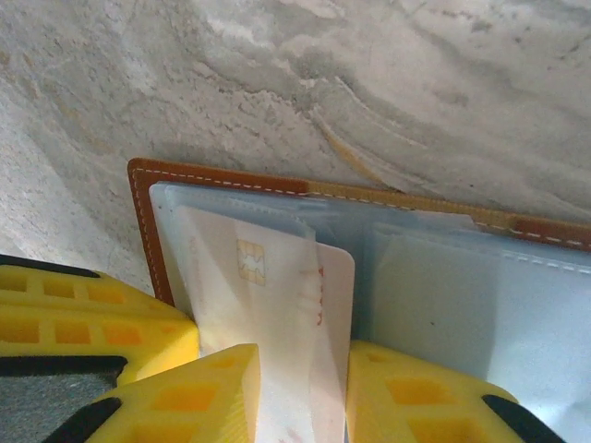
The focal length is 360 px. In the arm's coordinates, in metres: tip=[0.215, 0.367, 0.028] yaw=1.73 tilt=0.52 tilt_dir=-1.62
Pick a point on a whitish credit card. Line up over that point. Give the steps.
Whitish credit card: pixel (277, 277)
Going straight down, the gripper lands at: (300, 358)
Error right in the picture ≈ -0.005 m
Error up in the picture ≈ 0.023 m
Picture right, in the arm's axes = (cos(yaw), sin(yaw)) = (cos(1.73), sin(1.73)) = (-0.159, 0.987)
Picture up, in the arm's axes = (-sin(yaw), cos(yaw)) = (-0.987, -0.159)
Move = error right × picture right + error up × picture up = -0.005 × (-0.159, 0.987) + 0.023 × (-0.987, -0.159) = (-0.022, -0.009) m
Target = tip + move = (0.215, 0.367) + (-0.022, -0.009) = (0.193, 0.358) m
Length of the move = √((-0.022)² + (-0.009)²) = 0.024 m
Lined up already (within 0.02 m)? 0.024 ≥ 0.02, so no
